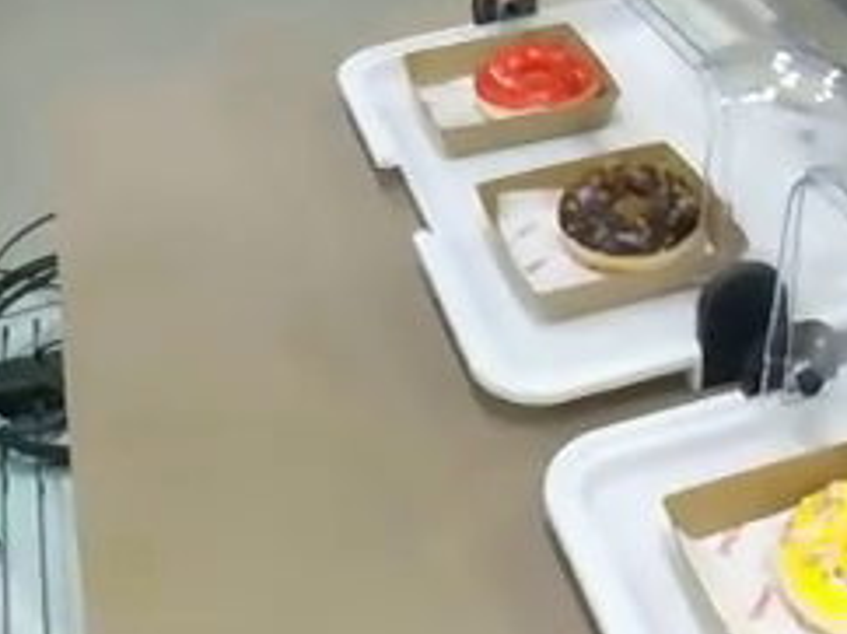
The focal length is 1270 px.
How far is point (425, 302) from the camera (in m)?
0.81
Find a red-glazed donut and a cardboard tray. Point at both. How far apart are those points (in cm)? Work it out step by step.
Red-glazed donut: pixel (533, 75), depth ≈ 92.9 cm
Cardboard tray: pixel (705, 513), depth ≈ 61.7 cm
Offset across the image ≈ 31.5 cm
Depth offset = 92.9 - 61.7 = 31.2 cm
Distance = √(offset across the image² + depth offset²) = √(31.5² + 31.2²) = 44.3 cm
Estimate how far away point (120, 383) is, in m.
0.81
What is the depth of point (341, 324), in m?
0.81
